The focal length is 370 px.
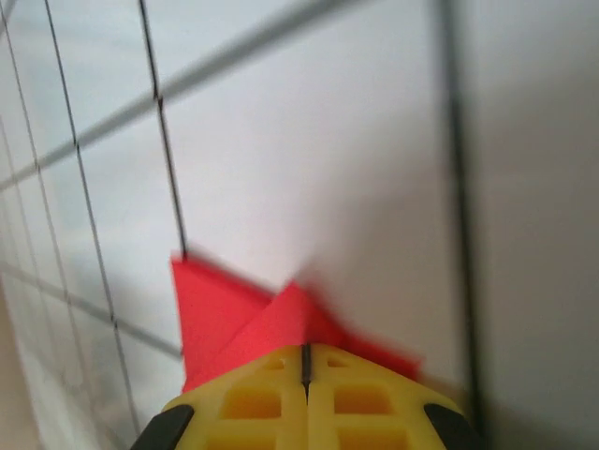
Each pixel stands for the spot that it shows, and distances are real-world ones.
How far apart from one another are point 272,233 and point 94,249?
0.517 ft

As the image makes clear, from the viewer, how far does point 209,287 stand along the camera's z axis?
0.12 metres

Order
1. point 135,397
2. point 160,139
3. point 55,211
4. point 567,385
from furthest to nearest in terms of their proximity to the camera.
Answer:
point 55,211, point 135,397, point 160,139, point 567,385

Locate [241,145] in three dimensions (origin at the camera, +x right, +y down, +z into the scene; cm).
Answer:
(-1.6, -2.3, 10.2)

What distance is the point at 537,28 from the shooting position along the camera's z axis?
0.170ft

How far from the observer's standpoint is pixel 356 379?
72 mm

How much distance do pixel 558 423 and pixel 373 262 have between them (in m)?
0.04

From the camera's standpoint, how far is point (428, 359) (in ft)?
0.24

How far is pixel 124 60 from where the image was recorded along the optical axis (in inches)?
5.50

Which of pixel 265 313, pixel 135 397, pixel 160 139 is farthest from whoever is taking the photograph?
pixel 135 397

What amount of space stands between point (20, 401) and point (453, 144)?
80.2cm

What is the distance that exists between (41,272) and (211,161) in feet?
1.00

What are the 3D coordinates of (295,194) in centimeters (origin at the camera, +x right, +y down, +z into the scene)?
(-0.1, -0.8, 9.1)

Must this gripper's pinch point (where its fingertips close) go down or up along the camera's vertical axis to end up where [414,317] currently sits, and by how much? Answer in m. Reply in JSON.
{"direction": "up", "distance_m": 0.017}

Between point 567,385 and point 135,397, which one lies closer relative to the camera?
point 567,385

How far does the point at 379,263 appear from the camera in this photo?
7.8cm

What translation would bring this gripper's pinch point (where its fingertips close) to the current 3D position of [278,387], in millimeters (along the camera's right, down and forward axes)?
(-6, -4, -23)

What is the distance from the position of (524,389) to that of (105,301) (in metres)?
0.21

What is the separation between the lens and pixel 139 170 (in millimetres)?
149

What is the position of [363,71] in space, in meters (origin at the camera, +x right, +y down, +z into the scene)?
(0.013, -0.031, 0.072)

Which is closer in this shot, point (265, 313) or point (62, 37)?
point (265, 313)

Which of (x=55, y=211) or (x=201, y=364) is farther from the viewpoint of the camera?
(x=55, y=211)

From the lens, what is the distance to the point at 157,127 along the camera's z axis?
13.2cm

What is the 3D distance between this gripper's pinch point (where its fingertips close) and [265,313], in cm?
1.8

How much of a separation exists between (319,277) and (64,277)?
0.850ft

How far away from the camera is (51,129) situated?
225mm

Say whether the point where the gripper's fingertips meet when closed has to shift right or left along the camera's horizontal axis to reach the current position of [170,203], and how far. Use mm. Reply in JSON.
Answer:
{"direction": "left", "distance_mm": 50}
